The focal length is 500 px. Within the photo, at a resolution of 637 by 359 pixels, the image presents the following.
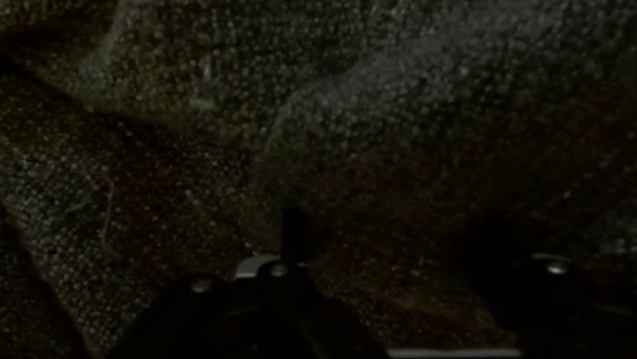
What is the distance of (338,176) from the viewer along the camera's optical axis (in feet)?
0.456

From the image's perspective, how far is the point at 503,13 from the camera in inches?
5.26

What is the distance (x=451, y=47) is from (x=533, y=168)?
0.039 m

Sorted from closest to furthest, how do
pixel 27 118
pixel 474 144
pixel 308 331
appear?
pixel 308 331 → pixel 474 144 → pixel 27 118

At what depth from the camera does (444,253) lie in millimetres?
148

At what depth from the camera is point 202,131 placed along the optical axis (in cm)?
14.7

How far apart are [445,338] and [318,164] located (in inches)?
2.77

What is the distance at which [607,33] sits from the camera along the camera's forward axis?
0.127m

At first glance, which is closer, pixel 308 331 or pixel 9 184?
pixel 308 331

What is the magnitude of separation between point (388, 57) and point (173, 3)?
0.198 feet

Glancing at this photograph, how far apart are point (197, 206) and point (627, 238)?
0.129 meters

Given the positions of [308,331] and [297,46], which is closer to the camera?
[308,331]

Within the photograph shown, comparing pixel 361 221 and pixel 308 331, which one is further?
pixel 361 221

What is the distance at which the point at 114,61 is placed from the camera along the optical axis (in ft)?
0.463

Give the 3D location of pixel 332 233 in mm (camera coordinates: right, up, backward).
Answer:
(4, -16, -151)

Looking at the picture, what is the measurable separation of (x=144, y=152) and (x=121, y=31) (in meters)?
0.049

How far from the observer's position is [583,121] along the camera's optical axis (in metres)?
0.132

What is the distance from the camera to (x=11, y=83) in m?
0.171

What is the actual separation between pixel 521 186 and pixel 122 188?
0.421 feet

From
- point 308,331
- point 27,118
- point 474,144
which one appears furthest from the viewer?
point 27,118

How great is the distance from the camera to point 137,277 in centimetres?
17.4

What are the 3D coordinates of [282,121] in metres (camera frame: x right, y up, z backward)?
(-0.010, 0.016, -0.139)

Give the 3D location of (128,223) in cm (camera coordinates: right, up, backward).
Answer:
(-6.7, -1.5, -17.3)
